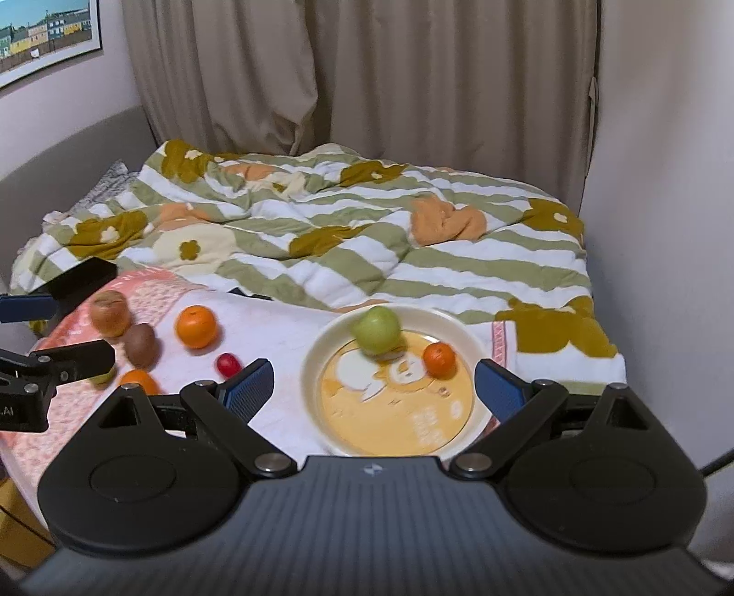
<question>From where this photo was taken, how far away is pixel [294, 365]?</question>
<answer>Around 38 centimetres.</answer>
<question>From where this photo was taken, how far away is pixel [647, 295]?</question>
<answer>Around 64 centimetres.</answer>
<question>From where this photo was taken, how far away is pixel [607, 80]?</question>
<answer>Around 80 centimetres.</answer>
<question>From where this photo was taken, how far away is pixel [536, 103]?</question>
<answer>Around 111 centimetres.</answer>
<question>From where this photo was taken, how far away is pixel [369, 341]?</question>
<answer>Around 36 centimetres.</answer>
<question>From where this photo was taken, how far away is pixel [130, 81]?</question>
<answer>Around 127 centimetres.</answer>
